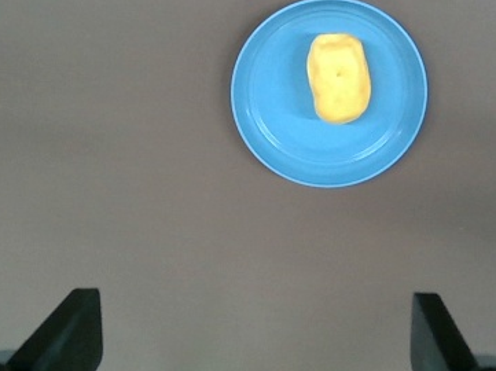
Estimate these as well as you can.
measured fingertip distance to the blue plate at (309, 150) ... 0.407 m
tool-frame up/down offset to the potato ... 0.049 m up
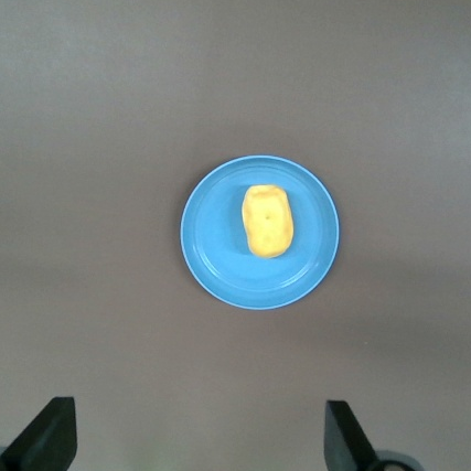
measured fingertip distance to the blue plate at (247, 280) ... 0.406 m
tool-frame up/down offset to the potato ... 0.062 m up
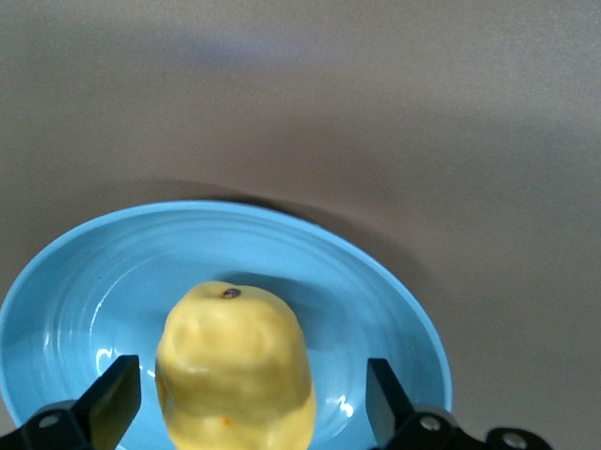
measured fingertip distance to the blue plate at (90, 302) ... 0.081 m
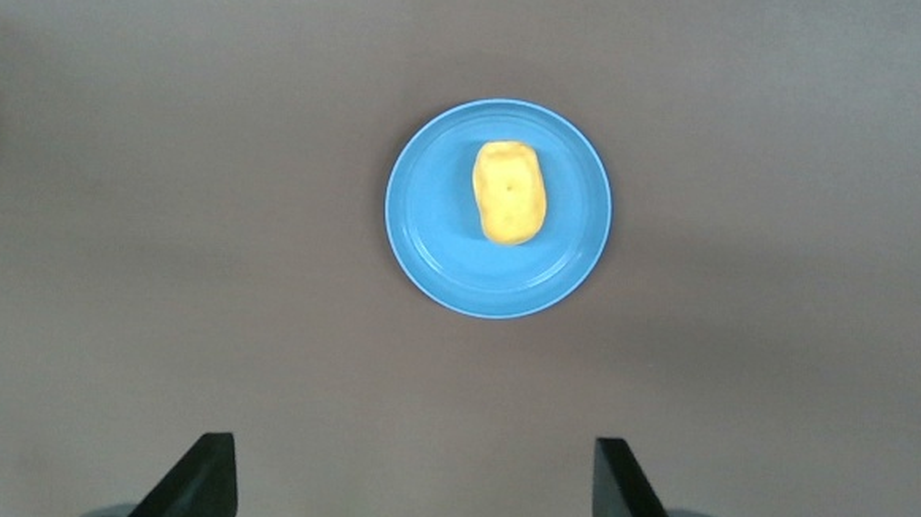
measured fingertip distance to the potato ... 0.353 m
